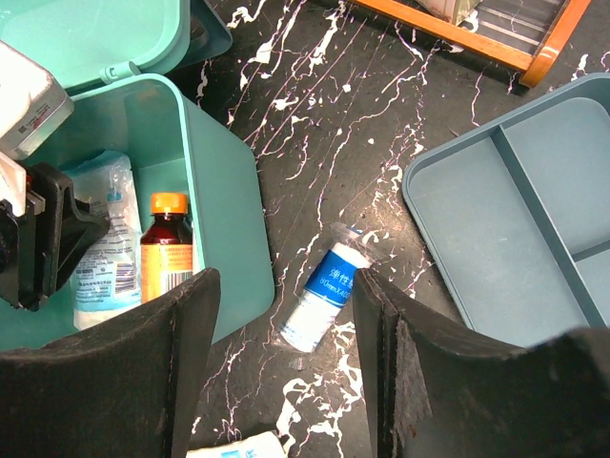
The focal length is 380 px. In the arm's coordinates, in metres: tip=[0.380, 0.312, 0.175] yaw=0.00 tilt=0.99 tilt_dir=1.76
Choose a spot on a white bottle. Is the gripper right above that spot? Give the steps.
White bottle: at (325, 296)
Spot straight below the gripper: (337, 269)
Gap right in the image ≈ -0.008 m
Gap up in the image ≈ -0.020 m
Image right, in the arm's axes = (cos(yaw), sin(yaw)) = (cos(0.00), sin(0.00)) = (1.000, 0.000)
Image up, in the arm's axes = (-sin(yaw), cos(yaw)) = (0.000, 1.000)
Move = gap right × image right + gap up × image up = -0.008 × (1.000, 0.000) + (-0.020) × (0.000, 1.000) = (-0.008, -0.020) m
New position = tip + move = (0.380, 0.312) + (-0.008, -0.020) = (0.372, 0.292) m
Length of the move = √((-0.008)² + (-0.020)²) = 0.022 m
Lined up (within 0.02 m)? 0.022 ≥ 0.02, so no
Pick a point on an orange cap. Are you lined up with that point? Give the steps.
Orange cap: at (164, 202)
Spot straight below the gripper: (337, 269)
Gap right in the image ≈ -0.134 m
Gap up in the image ≈ 0.051 m
Image right, in the arm's axes = (cos(yaw), sin(yaw)) = (cos(0.00), sin(0.00)) = (1.000, 0.000)
Image up, in the arm's axes = (-sin(yaw), cos(yaw)) = (0.000, 1.000)
Move = gap right × image right + gap up × image up = -0.134 × (1.000, 0.000) + 0.051 × (0.000, 1.000) = (-0.134, 0.051) m
New position = tip + move = (0.380, 0.312) + (-0.134, 0.051) = (0.246, 0.363) m
Length of the move = √((-0.134)² + 0.051²) = 0.143 m
Lined up (within 0.02 m)? 0.143 ≥ 0.02, so no
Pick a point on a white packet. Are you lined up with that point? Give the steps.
White packet: at (105, 281)
Spot straight below the gripper: (337, 269)
Gap right in the image ≈ -0.197 m
Gap up in the image ≈ -0.012 m
Image right, in the arm's axes = (cos(yaw), sin(yaw)) = (cos(0.00), sin(0.00)) = (1.000, 0.000)
Image up, in the arm's axes = (-sin(yaw), cos(yaw)) = (0.000, 1.000)
Move = gap right × image right + gap up × image up = -0.197 × (1.000, 0.000) + (-0.012) × (0.000, 1.000) = (-0.197, -0.012) m
New position = tip + move = (0.380, 0.312) + (-0.197, -0.012) = (0.183, 0.300) m
Length of the move = √((-0.197)² + (-0.012)²) = 0.197 m
Lined up (within 0.02 m)? 0.197 ≥ 0.02, so no
